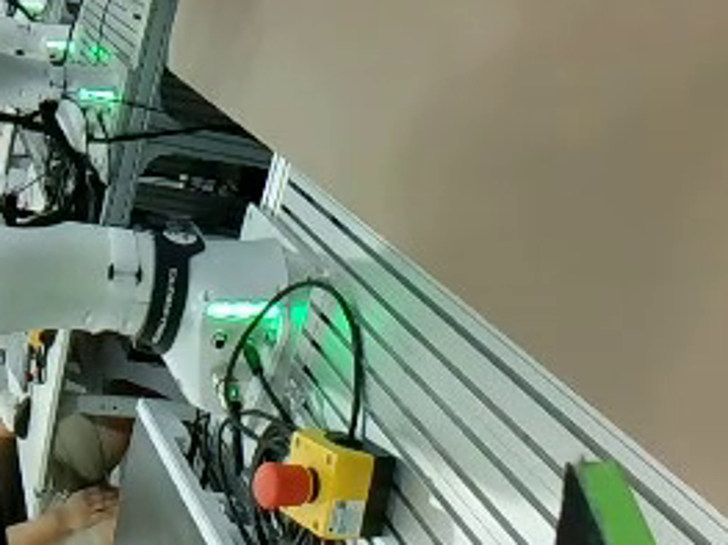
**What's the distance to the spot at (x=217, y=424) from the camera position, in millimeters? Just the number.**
1053

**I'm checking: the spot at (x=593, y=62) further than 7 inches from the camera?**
yes

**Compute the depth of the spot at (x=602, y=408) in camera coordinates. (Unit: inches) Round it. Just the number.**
16

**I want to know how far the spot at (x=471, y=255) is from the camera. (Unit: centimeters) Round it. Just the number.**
50

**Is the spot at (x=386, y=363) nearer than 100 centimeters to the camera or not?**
yes

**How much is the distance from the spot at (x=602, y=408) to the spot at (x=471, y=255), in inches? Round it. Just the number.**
5

